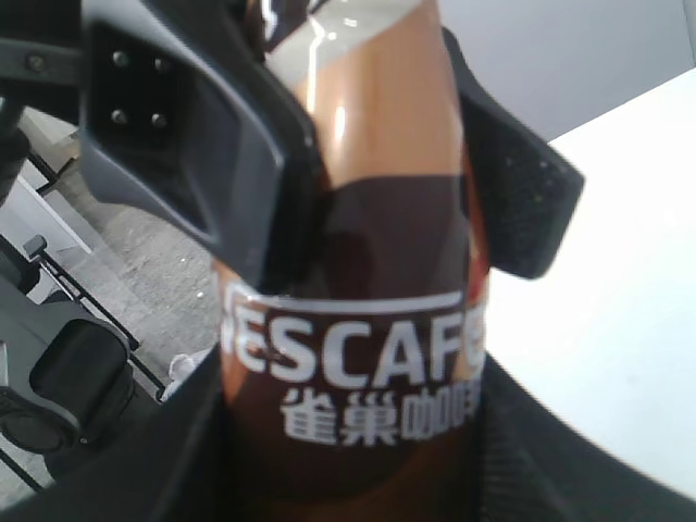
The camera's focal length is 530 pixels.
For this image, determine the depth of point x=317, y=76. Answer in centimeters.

8.3 centimeters

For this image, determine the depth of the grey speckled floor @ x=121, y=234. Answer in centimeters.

459.8 centimeters

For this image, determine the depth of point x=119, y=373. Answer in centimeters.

49.1 centimeters

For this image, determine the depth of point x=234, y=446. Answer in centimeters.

9.2 centimeters

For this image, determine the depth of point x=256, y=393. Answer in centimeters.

8.8 centimeters

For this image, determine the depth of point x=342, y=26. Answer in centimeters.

8.1 centimeters

